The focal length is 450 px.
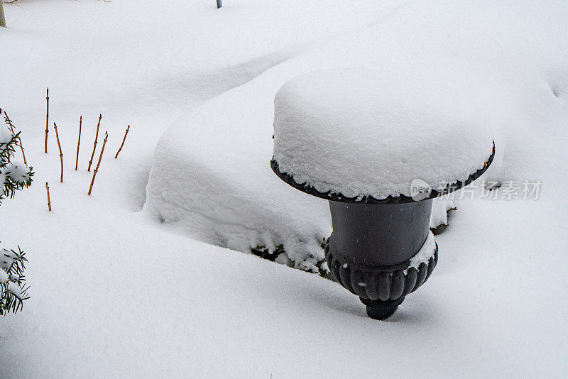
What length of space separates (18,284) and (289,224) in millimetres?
1028

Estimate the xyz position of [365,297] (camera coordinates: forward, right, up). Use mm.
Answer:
(1555, 280, -371)

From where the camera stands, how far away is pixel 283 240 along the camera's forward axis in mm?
1977

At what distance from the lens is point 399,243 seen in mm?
1459

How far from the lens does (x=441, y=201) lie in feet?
7.43

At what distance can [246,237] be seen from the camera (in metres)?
2.01

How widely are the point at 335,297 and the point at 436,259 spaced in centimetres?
41

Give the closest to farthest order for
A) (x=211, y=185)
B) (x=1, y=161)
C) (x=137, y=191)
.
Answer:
(x=1, y=161) < (x=211, y=185) < (x=137, y=191)

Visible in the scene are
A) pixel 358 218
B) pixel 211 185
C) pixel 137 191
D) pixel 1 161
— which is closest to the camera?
pixel 1 161

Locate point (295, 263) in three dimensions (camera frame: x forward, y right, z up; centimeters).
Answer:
(196, 5, -32)

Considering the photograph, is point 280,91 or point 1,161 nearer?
point 1,161

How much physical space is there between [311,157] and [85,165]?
5.73ft

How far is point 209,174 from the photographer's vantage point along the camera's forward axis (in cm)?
204

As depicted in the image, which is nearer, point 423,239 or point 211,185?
point 423,239

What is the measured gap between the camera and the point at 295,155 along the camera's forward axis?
132 centimetres

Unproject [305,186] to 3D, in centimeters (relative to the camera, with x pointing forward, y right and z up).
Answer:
(129, 6, 1)

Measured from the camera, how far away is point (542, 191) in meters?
2.43

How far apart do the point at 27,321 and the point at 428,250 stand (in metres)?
1.35

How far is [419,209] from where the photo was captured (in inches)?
56.6

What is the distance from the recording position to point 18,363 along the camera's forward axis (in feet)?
4.33

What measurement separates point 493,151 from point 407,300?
69cm

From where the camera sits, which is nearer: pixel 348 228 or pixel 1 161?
pixel 1 161

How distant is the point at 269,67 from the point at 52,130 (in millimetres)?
1587
